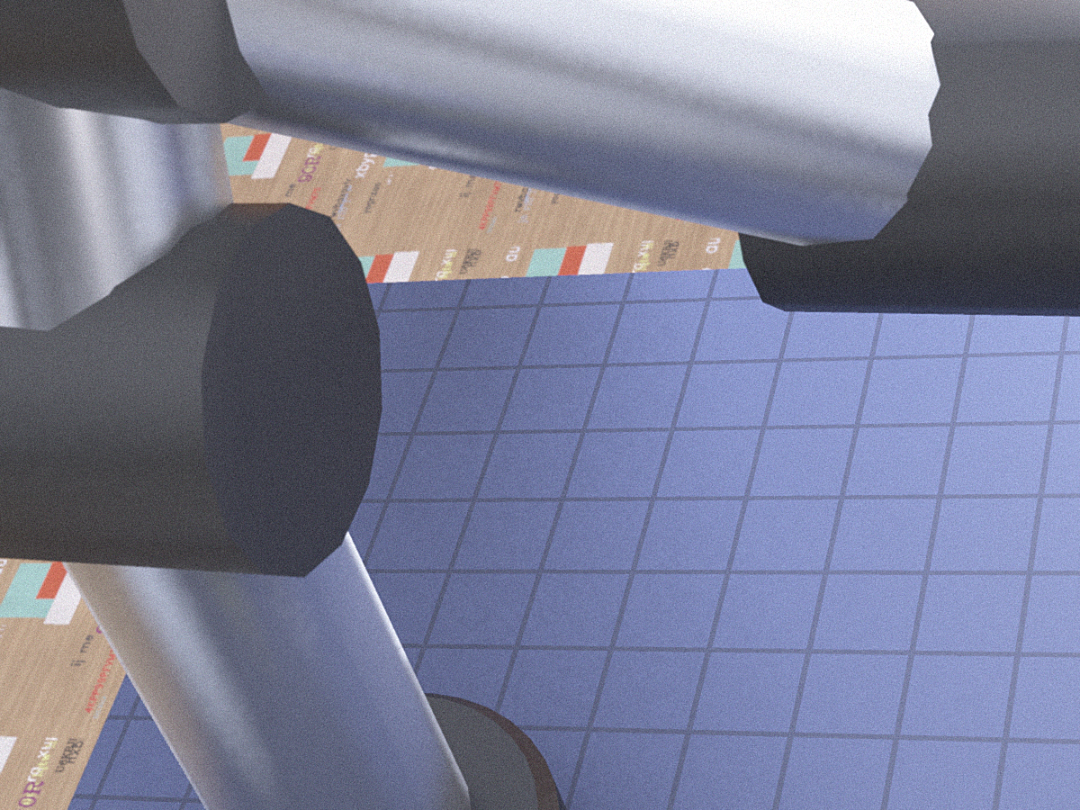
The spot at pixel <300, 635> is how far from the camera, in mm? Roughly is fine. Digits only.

528

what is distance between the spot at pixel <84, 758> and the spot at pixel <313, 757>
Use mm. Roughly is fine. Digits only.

1370

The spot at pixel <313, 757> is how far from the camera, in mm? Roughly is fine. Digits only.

547

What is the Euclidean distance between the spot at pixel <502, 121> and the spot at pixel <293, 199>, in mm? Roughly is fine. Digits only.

1813

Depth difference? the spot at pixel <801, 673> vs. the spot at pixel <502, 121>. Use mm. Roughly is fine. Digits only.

160

